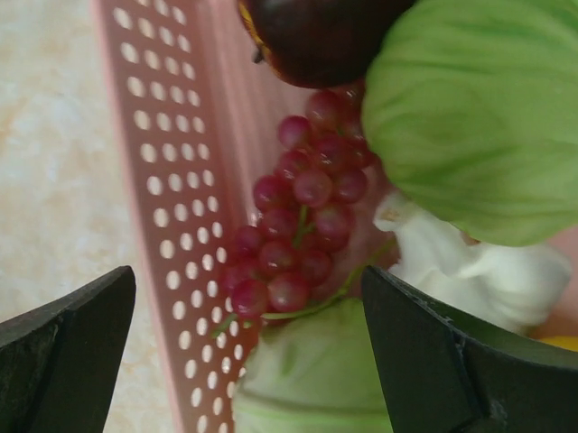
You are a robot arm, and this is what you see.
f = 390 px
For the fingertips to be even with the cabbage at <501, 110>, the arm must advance 12 millimetres.
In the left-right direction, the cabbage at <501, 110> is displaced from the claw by 72 millimetres right.
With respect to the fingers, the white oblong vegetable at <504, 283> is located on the right.
